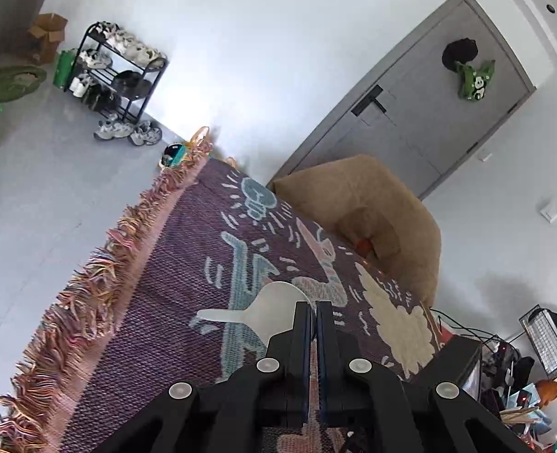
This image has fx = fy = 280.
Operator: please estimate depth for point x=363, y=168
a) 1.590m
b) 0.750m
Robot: b
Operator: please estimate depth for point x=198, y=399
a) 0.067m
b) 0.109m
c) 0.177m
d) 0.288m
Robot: a
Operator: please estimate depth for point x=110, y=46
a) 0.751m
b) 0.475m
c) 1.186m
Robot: c
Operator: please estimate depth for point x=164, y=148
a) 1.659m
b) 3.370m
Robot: a
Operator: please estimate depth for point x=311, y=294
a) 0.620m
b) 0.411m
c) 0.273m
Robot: b
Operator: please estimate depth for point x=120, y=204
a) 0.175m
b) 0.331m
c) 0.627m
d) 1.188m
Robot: d
